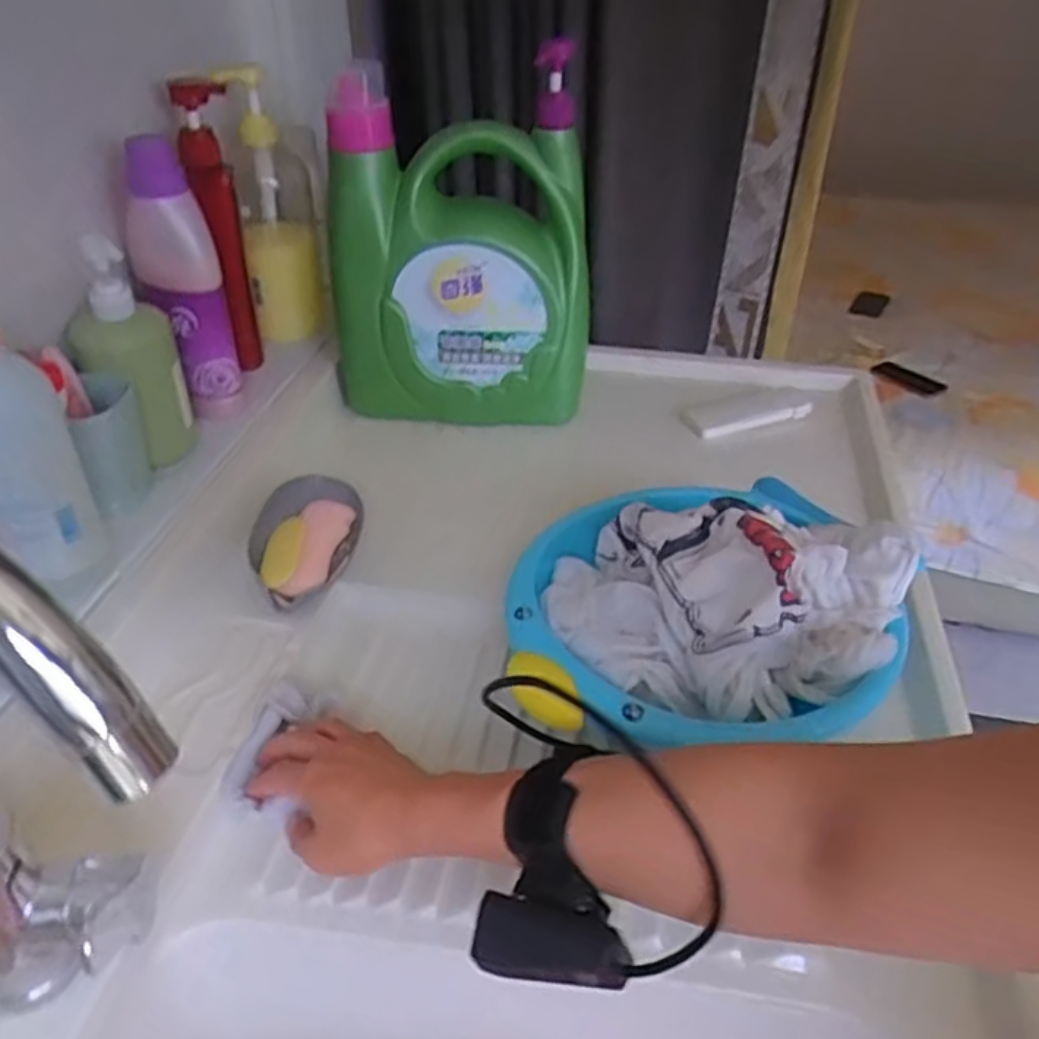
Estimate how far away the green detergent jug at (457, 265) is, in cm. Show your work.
Edge pixels: (557, 36), (555, 425)
Physical span ≈ 38.3 cm
Apparent span = √((557 − 555)² + (425 − 36)²) = 389 px
Focal length ≈ 830 px
Depth = focal length × physical span ÷ apparent span = 830 × 38.3 ÷ 389 = 81.7 cm
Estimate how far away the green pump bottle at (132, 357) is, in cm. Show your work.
Edge pixels: (82, 237), (168, 466)
Physical span ≈ 19.5 cm
Apparent span = √((168 − 82)² + (466 − 237)²) = 245 px
Depth = focal length × physical span ÷ apparent span = 830 × 19.5 ÷ 245 = 66.1 cm
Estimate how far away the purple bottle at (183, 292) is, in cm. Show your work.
Edge pixels: (136, 134), (220, 417)
Physical span ≈ 25.3 cm
Apparent span = √((220 − 136)² + (417 − 134)²) = 295 px
Depth = focal length × physical span ÷ apparent span = 830 × 25.3 ÷ 295 = 71.2 cm
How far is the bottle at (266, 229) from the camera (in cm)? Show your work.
Edge pixels: (250, 64), (301, 340)
Physical span ≈ 29.0 cm
Apparent span = √((301 − 250)² + (340 − 64)²) = 281 px
Depth = focal length × physical span ÷ apparent span = 830 × 29.0 ÷ 281 = 85.7 cm
